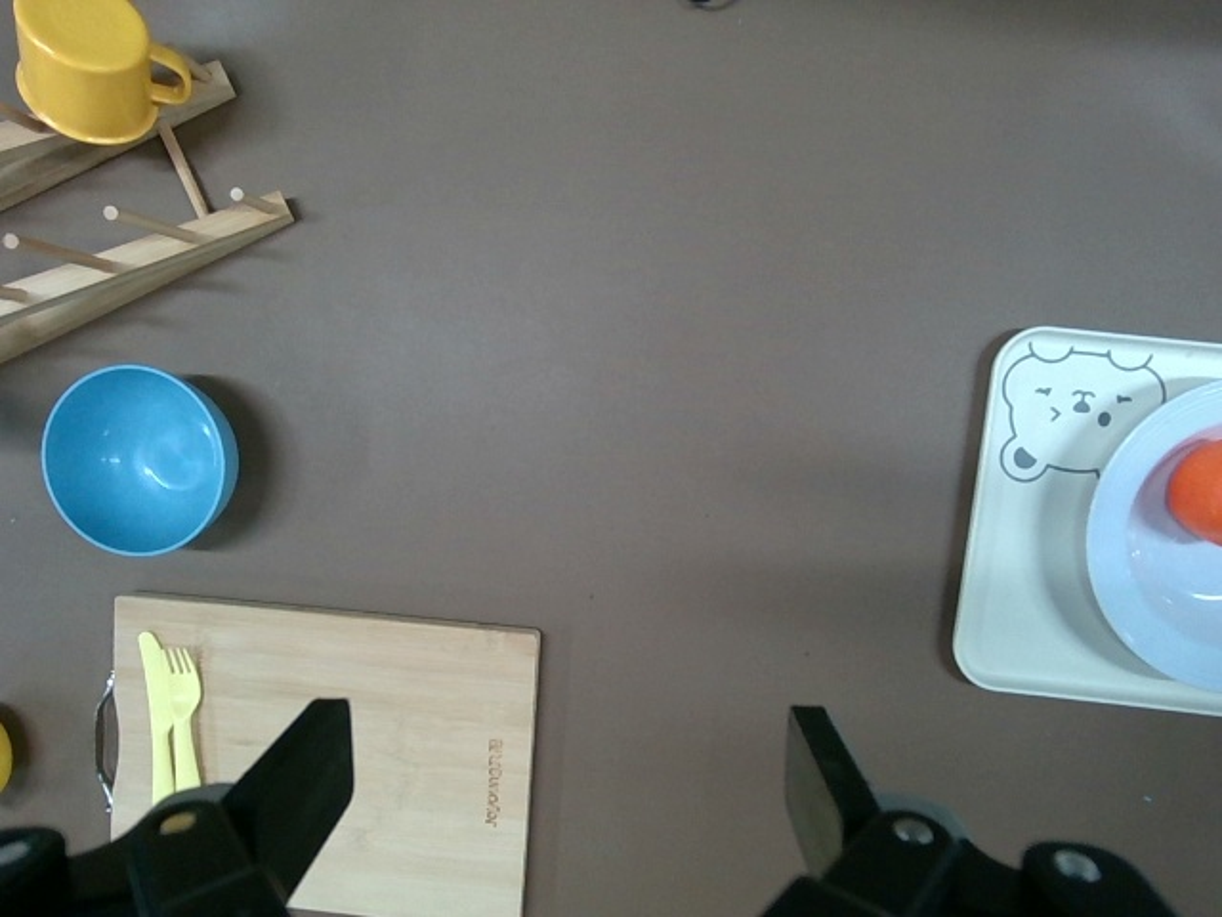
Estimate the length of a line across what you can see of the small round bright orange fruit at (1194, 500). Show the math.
Actual size ≈ 5.8 cm
Edge pixels: (1194, 449), (1194, 533)
Size in pixels = 533 - 449 = 84 px
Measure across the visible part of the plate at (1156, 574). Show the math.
Actual size ≈ 18.8 cm
Edge pixels: (1154, 411), (1154, 667)
Size in pixels = 667 - 411 = 256 px
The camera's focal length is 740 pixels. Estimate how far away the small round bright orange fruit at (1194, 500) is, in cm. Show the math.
Distance = focal length * actual size / size in pixels = 740 * 5.8 / 84 = 51.1 cm
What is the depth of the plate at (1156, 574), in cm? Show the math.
Distance = focal length * actual size / size in pixels = 740 * 18.8 / 256 = 54.3 cm
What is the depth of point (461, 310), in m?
0.553
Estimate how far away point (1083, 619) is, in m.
0.542
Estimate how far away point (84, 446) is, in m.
0.537
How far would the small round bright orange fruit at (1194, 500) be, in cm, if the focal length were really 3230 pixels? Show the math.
Distance = focal length * actual size / size in pixels = 3230 * 5.8 / 84 = 223.0 cm
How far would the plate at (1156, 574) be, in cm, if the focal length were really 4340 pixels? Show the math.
Distance = focal length * actual size / size in pixels = 4340 * 18.8 / 256 = 318.7 cm
